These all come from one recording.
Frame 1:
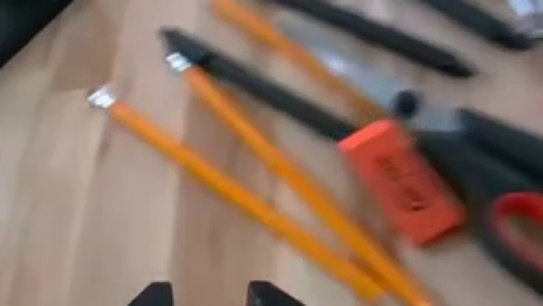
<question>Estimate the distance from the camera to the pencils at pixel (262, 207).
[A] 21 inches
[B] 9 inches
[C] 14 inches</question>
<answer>B</answer>
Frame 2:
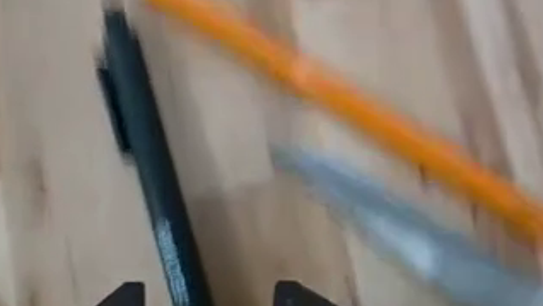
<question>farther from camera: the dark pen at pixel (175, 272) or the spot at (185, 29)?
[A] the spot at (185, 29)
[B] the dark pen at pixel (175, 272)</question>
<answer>A</answer>
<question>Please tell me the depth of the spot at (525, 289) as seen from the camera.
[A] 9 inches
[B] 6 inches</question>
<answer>B</answer>
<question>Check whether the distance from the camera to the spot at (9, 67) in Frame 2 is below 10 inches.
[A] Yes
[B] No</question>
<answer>A</answer>
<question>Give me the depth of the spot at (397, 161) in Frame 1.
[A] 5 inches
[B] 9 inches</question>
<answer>B</answer>
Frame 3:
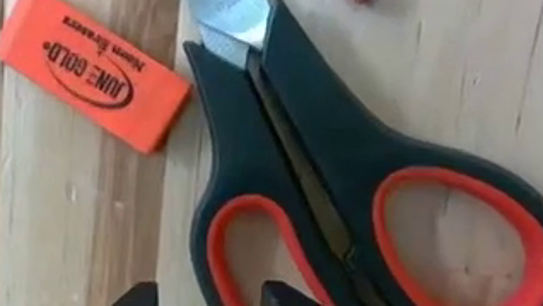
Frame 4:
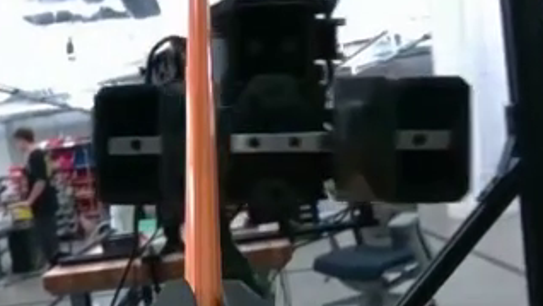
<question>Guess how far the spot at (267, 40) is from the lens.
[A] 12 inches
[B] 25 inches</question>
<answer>A</answer>
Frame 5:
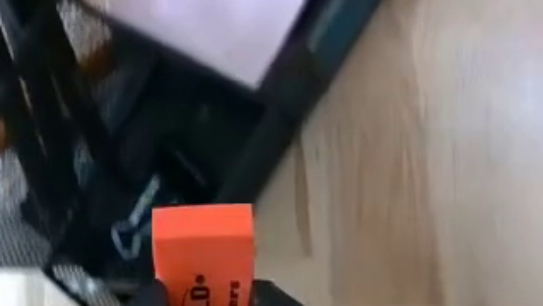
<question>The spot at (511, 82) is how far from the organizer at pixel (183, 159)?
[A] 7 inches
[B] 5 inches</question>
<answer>B</answer>
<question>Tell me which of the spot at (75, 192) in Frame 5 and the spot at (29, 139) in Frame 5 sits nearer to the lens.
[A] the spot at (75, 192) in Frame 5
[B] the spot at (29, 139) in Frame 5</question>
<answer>B</answer>
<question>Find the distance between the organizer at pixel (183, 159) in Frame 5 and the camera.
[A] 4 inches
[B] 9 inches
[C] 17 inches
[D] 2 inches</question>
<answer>B</answer>
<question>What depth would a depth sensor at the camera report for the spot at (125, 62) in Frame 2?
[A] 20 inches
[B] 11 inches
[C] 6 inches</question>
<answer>C</answer>
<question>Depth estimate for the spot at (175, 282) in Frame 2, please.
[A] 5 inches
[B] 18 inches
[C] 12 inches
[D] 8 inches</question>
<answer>A</answer>
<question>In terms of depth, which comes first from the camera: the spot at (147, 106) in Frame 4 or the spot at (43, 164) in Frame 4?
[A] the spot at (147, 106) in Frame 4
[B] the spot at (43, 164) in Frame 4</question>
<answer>A</answer>
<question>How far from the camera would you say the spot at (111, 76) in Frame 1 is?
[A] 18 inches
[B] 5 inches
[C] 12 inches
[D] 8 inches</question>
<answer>C</answer>
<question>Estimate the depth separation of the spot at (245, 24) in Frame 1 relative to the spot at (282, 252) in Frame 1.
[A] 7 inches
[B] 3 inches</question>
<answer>B</answer>
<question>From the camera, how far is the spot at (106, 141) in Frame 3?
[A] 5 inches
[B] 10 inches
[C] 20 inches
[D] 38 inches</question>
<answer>A</answer>
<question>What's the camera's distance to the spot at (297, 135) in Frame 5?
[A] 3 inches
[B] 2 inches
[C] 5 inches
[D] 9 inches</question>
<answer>D</answer>
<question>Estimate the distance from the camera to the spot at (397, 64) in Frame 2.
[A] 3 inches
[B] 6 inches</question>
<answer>B</answer>
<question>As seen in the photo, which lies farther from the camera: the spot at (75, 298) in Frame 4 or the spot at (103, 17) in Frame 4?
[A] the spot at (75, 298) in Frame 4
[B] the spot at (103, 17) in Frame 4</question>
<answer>B</answer>
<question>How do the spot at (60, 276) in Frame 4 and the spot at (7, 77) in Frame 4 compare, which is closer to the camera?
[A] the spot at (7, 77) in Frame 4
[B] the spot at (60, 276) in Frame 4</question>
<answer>B</answer>
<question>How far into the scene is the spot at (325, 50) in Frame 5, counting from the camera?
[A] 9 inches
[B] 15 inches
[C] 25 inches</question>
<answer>A</answer>
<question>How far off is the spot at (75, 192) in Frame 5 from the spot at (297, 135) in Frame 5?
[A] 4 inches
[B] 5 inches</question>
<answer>A</answer>
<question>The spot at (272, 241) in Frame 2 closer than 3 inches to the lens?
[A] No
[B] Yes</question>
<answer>A</answer>
